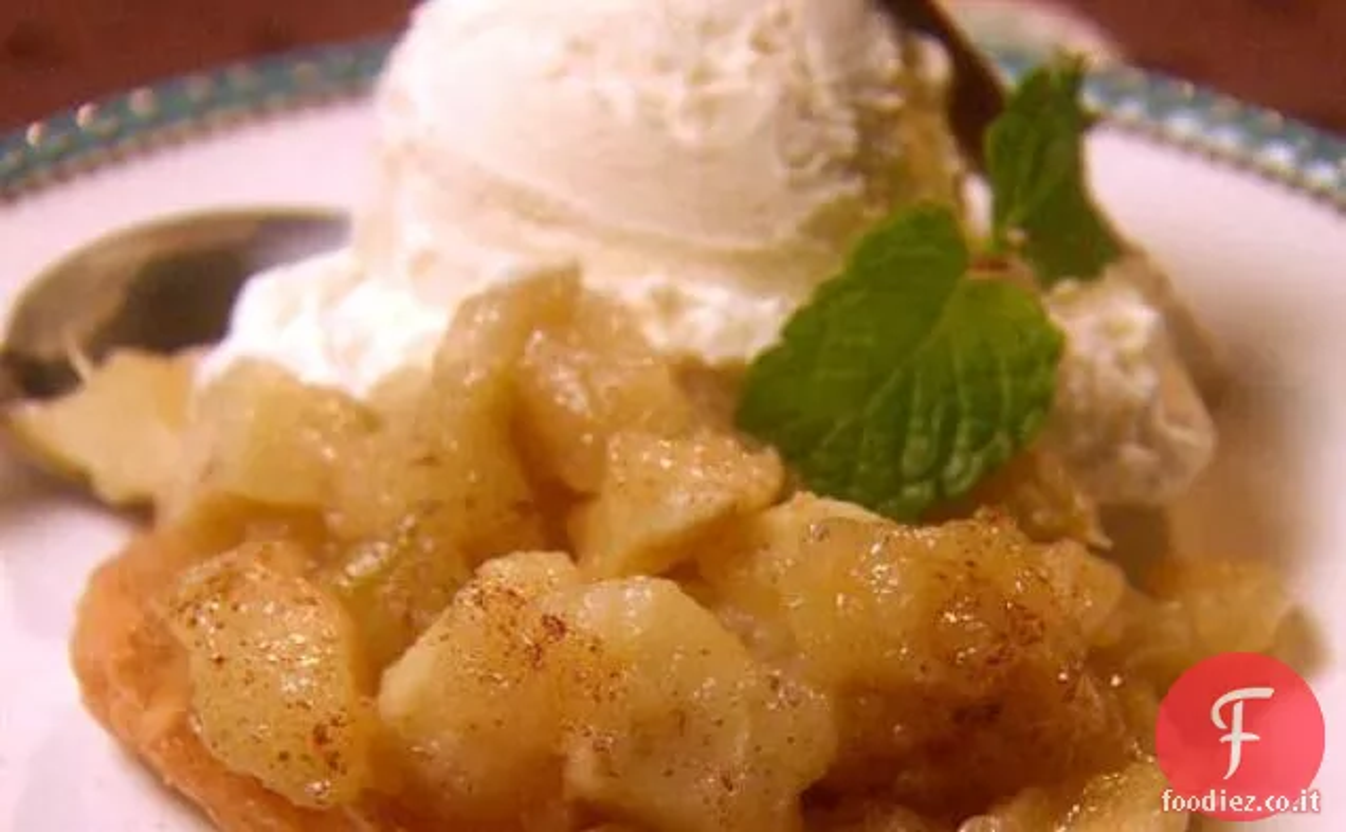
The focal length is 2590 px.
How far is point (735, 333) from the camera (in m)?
0.315
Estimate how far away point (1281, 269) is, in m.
0.369
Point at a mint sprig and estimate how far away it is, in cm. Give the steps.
Location: (904, 373)
Edges: (781, 454), (1027, 293)
Apparent size = sqrt((1027 - 781)**2 + (454 - 293)**2) = 294 px
Physical size ~ 3.5 cm
Depth = focal length * physical size / apparent size = 2590 * 3.5 / 294 = 30.8 cm
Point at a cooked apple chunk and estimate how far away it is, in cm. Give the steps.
Location: (276, 674)
Edges: (221, 555), (335, 805)
Apparent size = sqrt((335 - 221)**2 + (805 - 555)**2) = 275 px
Physical size ~ 2.9 cm
Depth = focal length * physical size / apparent size = 2590 * 2.9 / 275 = 27.3 cm
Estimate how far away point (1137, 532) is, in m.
0.331
